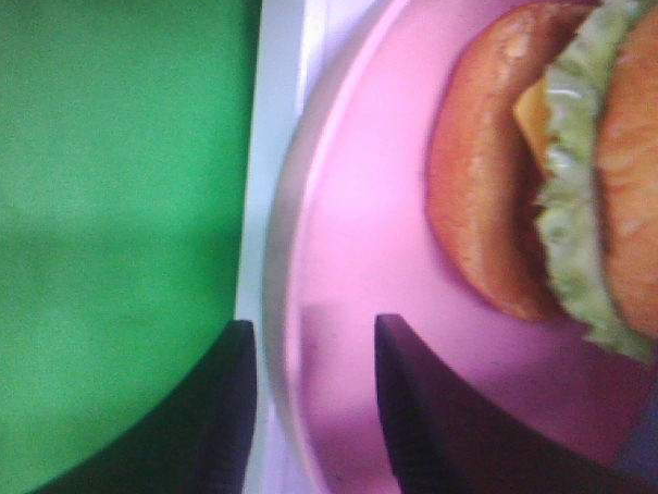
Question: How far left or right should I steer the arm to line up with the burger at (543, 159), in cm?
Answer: My estimate is 7.1 centimetres right.

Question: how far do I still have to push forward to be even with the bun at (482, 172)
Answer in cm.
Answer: Approx. 6.8 centimetres.

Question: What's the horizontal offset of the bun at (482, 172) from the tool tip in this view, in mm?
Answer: Best guess: 57 millimetres right.

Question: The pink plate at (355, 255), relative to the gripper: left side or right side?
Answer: The answer is right.

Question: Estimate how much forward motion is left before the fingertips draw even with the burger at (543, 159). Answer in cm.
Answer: 5.7 centimetres or so.

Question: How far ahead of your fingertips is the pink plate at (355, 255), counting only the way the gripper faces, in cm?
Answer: The pink plate at (355, 255): 6.2 centimetres.

